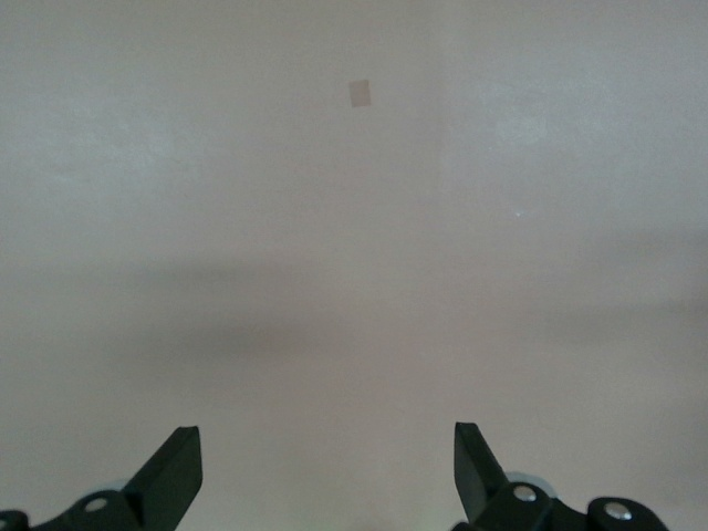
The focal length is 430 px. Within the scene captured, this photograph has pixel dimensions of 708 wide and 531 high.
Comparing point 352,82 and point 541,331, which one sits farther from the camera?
point 541,331

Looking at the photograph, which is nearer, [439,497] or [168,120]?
[168,120]

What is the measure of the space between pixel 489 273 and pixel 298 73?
34.4cm

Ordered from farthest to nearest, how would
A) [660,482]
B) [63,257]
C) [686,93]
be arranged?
[660,482] → [63,257] → [686,93]

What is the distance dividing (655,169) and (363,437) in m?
0.516

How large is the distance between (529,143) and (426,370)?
0.319 metres

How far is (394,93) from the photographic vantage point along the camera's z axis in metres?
0.514

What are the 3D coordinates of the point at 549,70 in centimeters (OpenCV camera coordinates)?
(22.7, -23.7, 50.4)

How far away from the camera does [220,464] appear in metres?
0.622

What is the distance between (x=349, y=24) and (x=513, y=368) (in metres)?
0.484

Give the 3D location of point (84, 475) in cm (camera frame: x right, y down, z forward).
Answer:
(-40.6, 30.5, 63.2)

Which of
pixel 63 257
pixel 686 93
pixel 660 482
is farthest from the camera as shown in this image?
pixel 660 482

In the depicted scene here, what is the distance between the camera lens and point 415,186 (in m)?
0.535

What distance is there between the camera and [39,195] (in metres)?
0.550

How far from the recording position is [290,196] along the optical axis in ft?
1.779

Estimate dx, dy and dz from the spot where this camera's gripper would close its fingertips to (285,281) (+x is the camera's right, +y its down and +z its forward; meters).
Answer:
(-0.084, -0.047, 0.400)

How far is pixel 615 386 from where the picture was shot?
580mm

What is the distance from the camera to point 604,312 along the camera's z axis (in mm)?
560

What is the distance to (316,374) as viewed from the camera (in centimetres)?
59.0

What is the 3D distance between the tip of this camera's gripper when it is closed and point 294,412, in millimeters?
465

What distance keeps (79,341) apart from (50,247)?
13.3 cm

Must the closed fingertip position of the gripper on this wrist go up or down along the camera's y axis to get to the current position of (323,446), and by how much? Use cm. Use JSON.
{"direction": "down", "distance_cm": 19.0}

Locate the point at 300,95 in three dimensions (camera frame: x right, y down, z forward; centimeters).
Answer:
(-6.9, -21.1, 51.8)

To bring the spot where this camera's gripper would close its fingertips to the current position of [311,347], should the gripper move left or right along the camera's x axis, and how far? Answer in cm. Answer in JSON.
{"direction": "left", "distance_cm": 5.2}

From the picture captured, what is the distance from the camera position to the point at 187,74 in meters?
0.516

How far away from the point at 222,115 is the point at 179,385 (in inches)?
14.54
